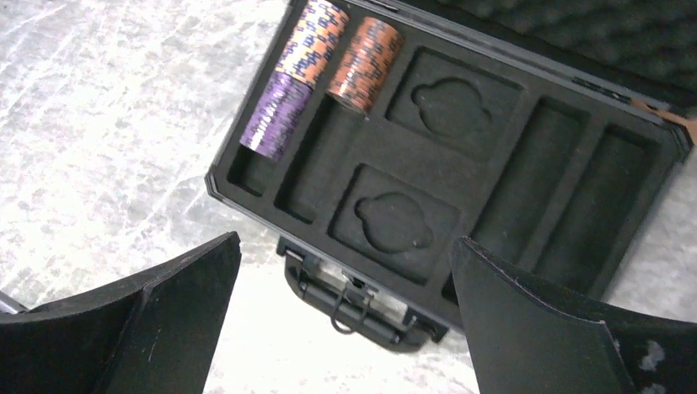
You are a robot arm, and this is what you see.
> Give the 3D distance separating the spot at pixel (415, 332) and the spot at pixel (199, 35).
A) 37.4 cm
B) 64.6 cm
A)
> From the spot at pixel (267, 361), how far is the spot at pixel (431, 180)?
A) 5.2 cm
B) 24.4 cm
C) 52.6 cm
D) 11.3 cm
B)
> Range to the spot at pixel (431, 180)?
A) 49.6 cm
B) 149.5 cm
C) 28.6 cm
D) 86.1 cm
C)
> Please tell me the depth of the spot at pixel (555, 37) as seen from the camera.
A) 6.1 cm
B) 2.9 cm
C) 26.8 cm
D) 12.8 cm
C)
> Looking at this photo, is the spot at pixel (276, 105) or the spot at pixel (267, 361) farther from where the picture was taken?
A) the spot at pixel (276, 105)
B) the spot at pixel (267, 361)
B)
